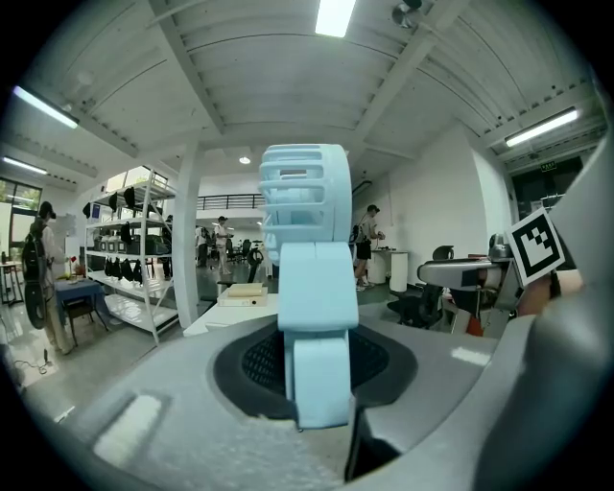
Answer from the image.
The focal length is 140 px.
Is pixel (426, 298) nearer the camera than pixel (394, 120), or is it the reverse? pixel (426, 298)
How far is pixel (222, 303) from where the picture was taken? 2.6 feet
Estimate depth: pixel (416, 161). 6.8 feet
